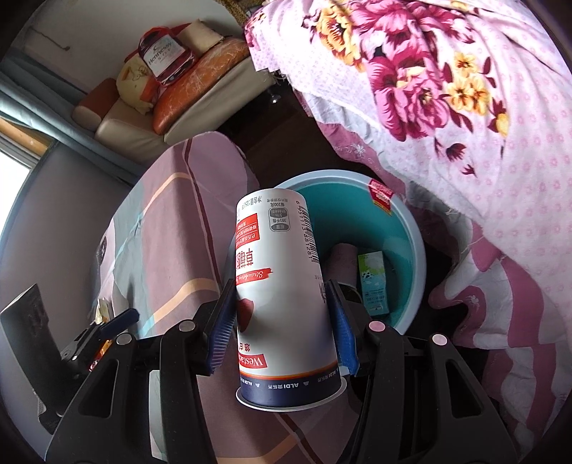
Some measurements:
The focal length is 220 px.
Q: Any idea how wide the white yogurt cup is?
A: 0.044 metres
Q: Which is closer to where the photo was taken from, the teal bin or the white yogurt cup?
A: the white yogurt cup
